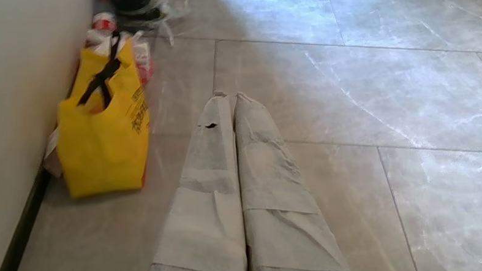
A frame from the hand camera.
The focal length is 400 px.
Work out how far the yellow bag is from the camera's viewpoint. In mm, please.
approx. 709 mm
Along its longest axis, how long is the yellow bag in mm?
approx. 297 mm
